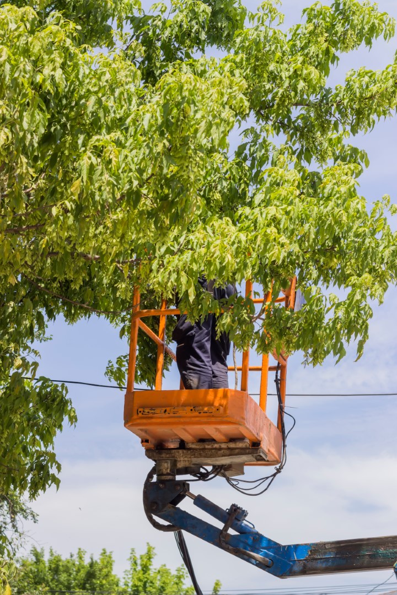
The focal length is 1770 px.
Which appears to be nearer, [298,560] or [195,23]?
[298,560]

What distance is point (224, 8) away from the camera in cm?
2281

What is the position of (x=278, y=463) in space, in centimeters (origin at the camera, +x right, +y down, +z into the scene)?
(85, 177, 1884)

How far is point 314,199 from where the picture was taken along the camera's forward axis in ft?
52.0

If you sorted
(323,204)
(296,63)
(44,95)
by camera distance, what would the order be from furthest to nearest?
(296,63)
(323,204)
(44,95)

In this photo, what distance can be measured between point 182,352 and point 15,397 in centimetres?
243

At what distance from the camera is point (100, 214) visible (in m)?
12.9

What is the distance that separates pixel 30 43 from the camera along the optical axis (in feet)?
40.4

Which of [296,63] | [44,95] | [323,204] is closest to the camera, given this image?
[44,95]

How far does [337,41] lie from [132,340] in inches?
213

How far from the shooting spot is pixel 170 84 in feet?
42.0

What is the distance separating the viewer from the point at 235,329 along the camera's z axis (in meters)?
15.6

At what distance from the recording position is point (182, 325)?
17.0 metres

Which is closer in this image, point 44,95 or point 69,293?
point 44,95

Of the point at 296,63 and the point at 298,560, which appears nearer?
the point at 298,560

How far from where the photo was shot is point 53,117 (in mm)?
13375

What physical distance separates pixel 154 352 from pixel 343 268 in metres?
7.39

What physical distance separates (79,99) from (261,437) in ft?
16.2

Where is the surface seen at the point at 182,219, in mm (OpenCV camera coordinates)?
(-118, -584, 13227)

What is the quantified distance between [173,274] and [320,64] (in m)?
6.56

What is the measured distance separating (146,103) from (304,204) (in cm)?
169

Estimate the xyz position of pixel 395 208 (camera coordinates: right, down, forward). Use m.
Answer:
(1.91, -0.86, 17.12)

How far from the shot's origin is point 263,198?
16.4m
